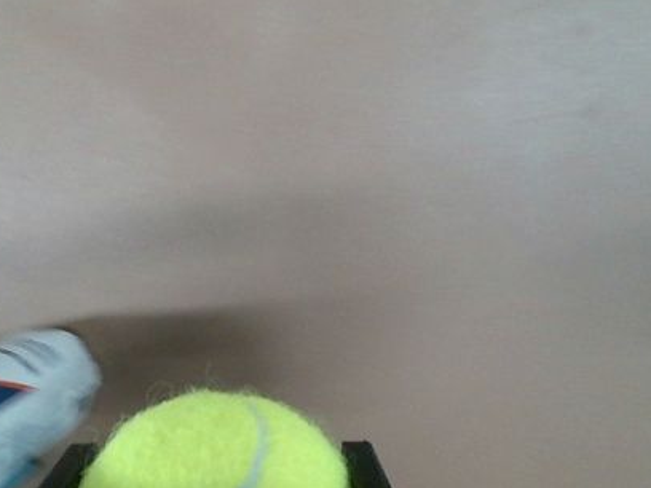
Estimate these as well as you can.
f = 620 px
From where this photo was taken, how far away is the surface at (627, 302), in mm? Format: JSON -> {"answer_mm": 398}
How far off is the surface at (525, 436) from whoever took this picture, in mm? Format: JSON -> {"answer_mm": 415}
Checking: how far is the surface at (525, 436) from the surface at (627, 302), in mm? Format: JSON -> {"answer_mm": 106}
